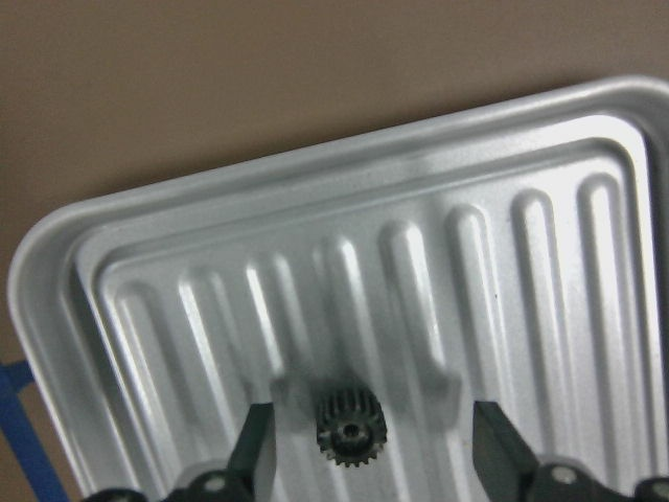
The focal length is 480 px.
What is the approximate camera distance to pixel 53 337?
14.0 centimetres

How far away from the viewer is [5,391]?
150 millimetres

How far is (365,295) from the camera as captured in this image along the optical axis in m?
0.147

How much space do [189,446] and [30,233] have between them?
3.16 inches

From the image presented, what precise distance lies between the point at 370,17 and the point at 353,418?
0.380 ft

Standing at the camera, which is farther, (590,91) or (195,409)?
(195,409)

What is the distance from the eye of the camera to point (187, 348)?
0.148 metres

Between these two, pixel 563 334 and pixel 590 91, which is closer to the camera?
pixel 590 91

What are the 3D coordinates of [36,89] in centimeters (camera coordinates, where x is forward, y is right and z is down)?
(13.2, -8.4, -4.4)

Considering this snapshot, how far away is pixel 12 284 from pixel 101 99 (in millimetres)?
56

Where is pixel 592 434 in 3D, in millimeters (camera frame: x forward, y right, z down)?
(162, 84, 63)

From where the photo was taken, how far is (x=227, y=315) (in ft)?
0.481

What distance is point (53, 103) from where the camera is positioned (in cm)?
13.3

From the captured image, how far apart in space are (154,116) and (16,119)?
3.8cm

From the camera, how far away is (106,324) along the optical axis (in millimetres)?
145

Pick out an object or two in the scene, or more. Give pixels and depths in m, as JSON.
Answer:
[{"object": "bearing gear", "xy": [349, 426], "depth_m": 0.150}, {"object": "silver tray", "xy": [315, 198], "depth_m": 0.140}]

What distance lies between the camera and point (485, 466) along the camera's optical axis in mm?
141
